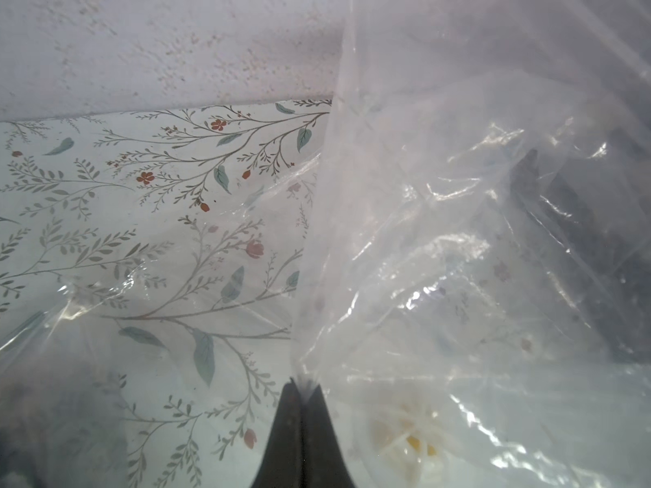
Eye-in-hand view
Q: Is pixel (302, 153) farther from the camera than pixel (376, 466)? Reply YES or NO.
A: YES
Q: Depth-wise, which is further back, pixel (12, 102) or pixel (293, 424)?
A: pixel (12, 102)
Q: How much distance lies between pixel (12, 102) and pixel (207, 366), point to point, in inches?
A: 12.9 inches
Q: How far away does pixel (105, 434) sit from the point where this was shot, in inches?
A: 6.6 inches
